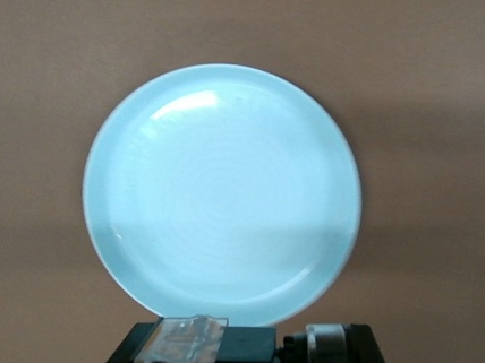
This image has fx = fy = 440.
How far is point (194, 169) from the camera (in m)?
0.30
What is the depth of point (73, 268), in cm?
32.4
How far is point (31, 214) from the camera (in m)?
0.32
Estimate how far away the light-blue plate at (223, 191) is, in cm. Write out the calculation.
True span ≈ 18.6 cm
Edges: (84, 176), (359, 210)
Span in pixels = √((359 − 84)² + (210 − 176)²) = 277 px
Distance from the camera = focal length × true span / span in pixels = 440 × 18.6 / 277 = 29.5 cm
